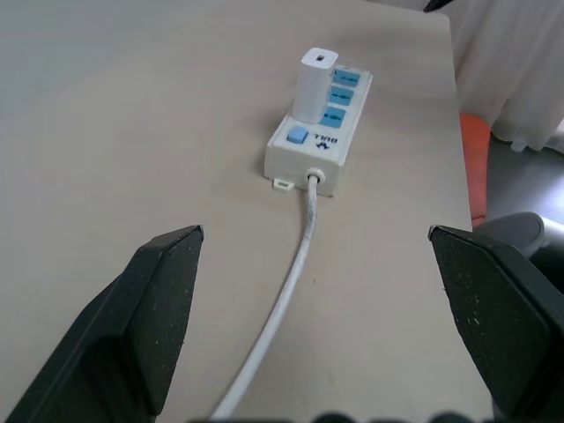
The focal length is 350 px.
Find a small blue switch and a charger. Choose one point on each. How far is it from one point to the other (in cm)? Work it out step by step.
Small blue switch: at (298, 136), depth: about 24.1 cm
Charger: at (314, 84), depth: about 23.8 cm
Offset in the image plane: about 3.7 cm
Depth offset = 24.1 - 23.8 = 0.3 cm
Total distance = sqrt(offset in the image plane^2 + depth offset^2) = sqrt(3.7^2 + 0.3^2) = 3.7 cm
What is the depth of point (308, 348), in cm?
17.3
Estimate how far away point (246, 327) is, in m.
0.179
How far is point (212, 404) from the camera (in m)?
0.149
